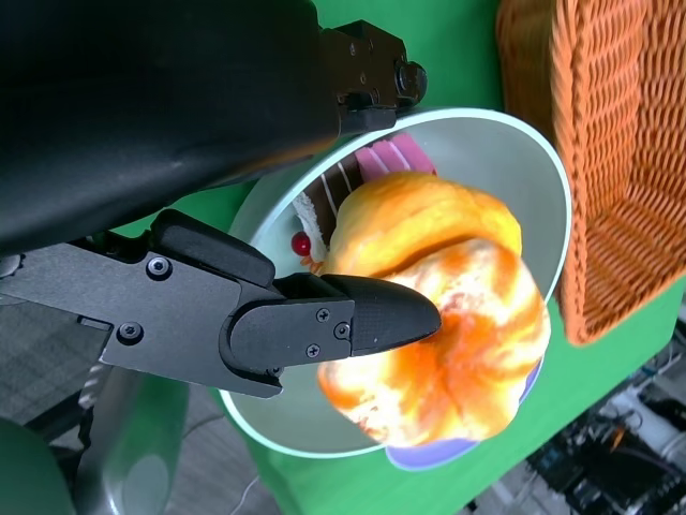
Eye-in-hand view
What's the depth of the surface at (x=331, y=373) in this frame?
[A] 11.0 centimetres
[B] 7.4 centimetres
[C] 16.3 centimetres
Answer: [C]
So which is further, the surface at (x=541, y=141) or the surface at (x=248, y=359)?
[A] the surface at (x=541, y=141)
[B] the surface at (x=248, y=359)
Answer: [A]
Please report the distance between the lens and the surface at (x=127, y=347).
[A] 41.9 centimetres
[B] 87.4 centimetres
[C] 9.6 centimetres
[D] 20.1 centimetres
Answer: [C]
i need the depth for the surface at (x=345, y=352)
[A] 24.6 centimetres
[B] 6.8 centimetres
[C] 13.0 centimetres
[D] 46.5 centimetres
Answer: [C]
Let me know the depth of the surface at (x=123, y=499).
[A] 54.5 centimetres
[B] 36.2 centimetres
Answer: [B]
